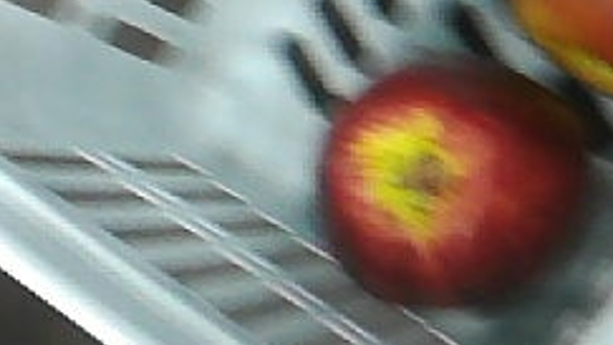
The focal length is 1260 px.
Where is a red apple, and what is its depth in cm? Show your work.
Location: (455, 167)
Endpoints: (321, 181), (589, 181)
Size in pixels = 589 - 321 = 268 px
Real size: about 6.8 cm
Depth = focal length * real size / size in pixels = 1260 * 6.8 / 268 = 32.0 cm
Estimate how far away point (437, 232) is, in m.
0.311
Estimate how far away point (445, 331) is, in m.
0.333
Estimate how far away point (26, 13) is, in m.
0.311
